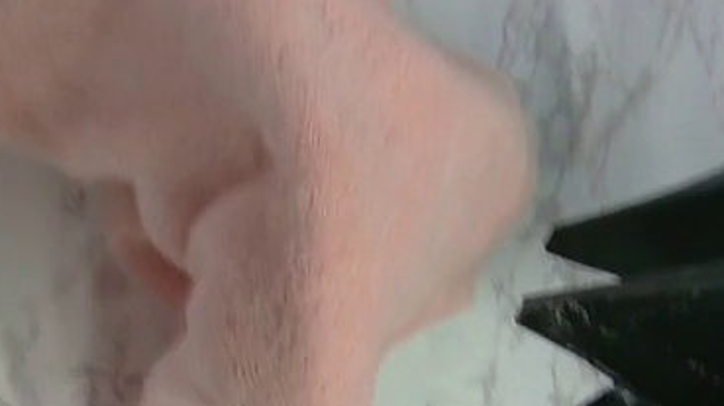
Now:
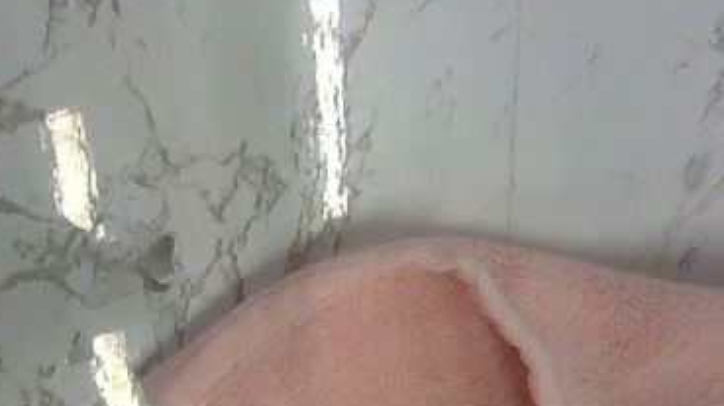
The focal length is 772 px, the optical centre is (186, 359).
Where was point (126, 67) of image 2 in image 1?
out of view
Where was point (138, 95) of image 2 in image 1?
out of view
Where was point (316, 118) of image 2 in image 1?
out of view
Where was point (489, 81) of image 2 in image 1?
out of view
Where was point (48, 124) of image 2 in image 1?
out of view
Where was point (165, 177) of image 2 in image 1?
out of view
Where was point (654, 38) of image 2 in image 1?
out of view
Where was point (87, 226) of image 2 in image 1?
out of view
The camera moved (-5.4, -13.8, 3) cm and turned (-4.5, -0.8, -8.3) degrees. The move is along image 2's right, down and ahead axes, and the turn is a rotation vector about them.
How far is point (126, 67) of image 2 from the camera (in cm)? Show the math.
Same point in image 1: out of view, so can't triangulate
Depth ≈ 15.7 cm
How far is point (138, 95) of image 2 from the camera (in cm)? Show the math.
Same point in image 1: out of view, so can't triangulate
Depth ≈ 16.0 cm
